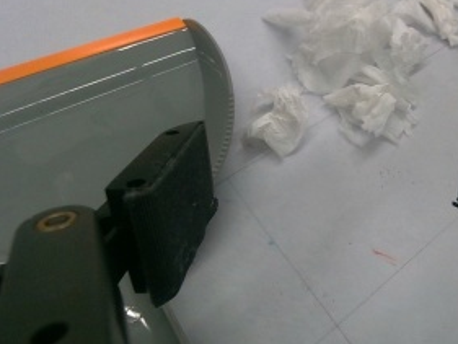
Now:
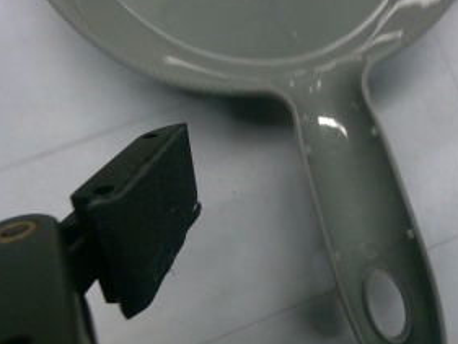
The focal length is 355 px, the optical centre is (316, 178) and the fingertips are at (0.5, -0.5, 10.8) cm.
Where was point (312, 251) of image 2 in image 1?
out of view
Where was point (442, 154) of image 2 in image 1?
[260, 291]
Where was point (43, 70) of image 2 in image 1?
out of view
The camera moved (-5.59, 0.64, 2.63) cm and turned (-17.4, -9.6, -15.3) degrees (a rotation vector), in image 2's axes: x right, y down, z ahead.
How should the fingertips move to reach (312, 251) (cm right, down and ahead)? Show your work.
In image 1: out of view, so can't triangulate
Depth by eye ~ 14.0 cm
Right of the camera = (x - centre x) * depth / focal length = (312 - 316) * 14.0 / 355 = -0.2 cm
Down from the camera = (y - centre y) * depth / focal length = (251 - 178) * 14.0 / 355 = 2.9 cm
Offset = (right, down, depth) - fingertips = (-0.2, 2.9, 14.0) - (0.5, -0.5, 10.8) = (-0.7, 3.4, 3.2) cm
Between the fingers? no
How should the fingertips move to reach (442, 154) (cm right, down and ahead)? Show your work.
In image 1: (260, 291)
Lens distortion: small
Corrected for the turn = (260, 291) rotated by (17.4, 9.6, 15.3) degrees = (309, 170)
Disparity in x = 309 - 442 = -133 px
Pixels from centre = 309 - 316 = -7 px
Depth = (focal length * move right - pixels from centre * move ahead) / disparity = (355 * (-5.59) - (-7) * 2.63) / (-133) = (-1984.45 - (-18.41)) / (-133) = -1966.04 / (-133) = 14.8 cm
Right of the camera = (x - centre x) * depth / focal length = (442 - 316) * 14.8 / 355 = 5.3 cm
Down from the camera = (y - centre y) * depth / focal length = (154 - 178) * 14.8 / 355 = -1.0 cm
Offset = (right, down, depth) - fingertips = (5.3, -1.0, 14.8) - (0.5, -0.5, 10.8) = (4.8, -0.5, 4.0) cm
Between the fingers? no
